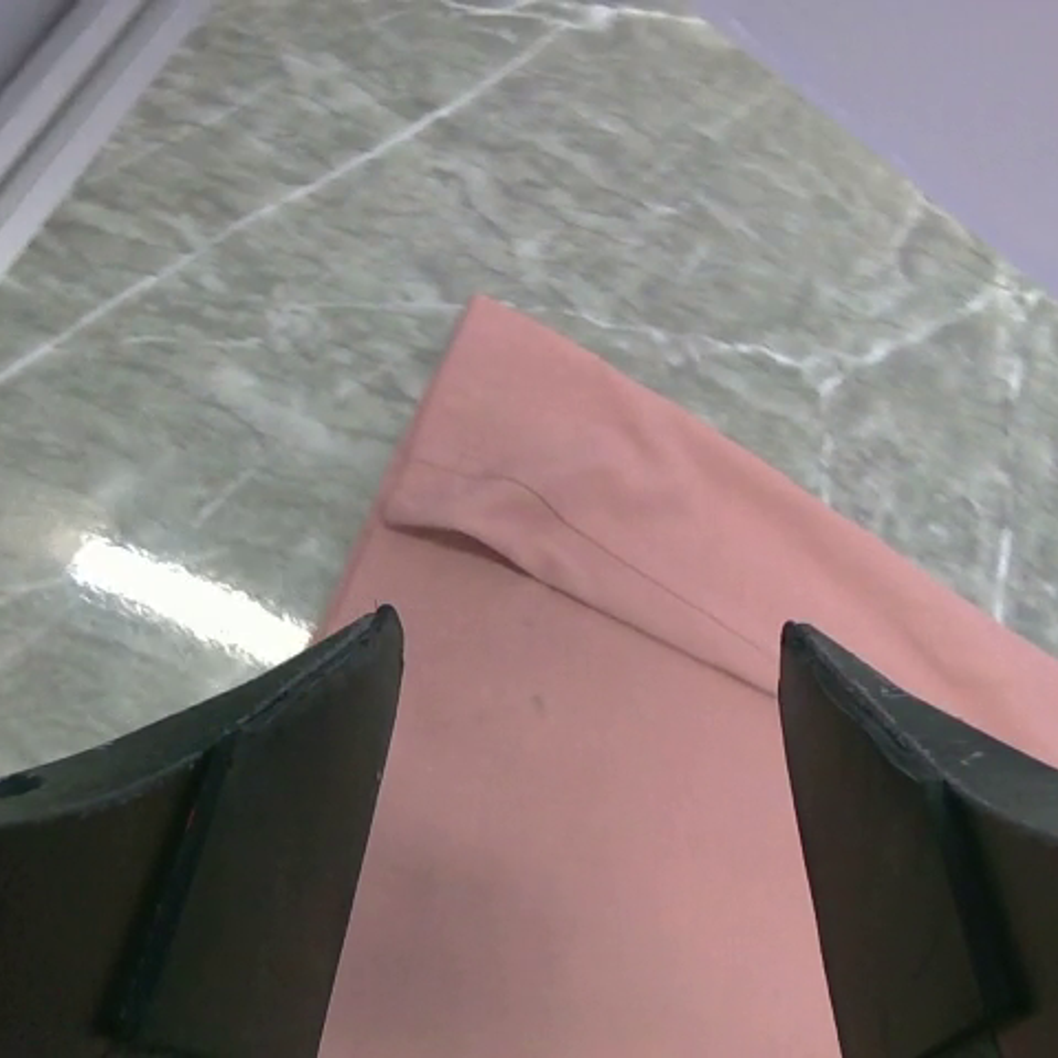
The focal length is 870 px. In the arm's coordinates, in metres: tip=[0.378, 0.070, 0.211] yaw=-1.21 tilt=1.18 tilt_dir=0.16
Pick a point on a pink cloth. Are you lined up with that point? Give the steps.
Pink cloth: pixel (585, 891)
Where the gripper would land, going straight down: (373, 695)
Error right in the image ≈ 0.089 m
Error up in the image ≈ -0.073 m
Image right, in the arm's axes = (cos(yaw), sin(yaw)) = (cos(-1.21), sin(-1.21)) = (0.353, -0.936)
Image up, in the arm's axes = (-sin(yaw), cos(yaw)) = (0.936, 0.353)
Move = error right × image right + error up × image up = 0.089 × (0.353, -0.936) + (-0.073) × (0.936, 0.353) = (-0.037, -0.109) m
New position = tip + move = (0.378, 0.070) + (-0.037, -0.109) = (0.341, -0.039) m
Length of the move = √((-0.037)² + (-0.109)²) = 0.115 m
Lined up (within 0.02 m)? 0.115 ≥ 0.02, so no
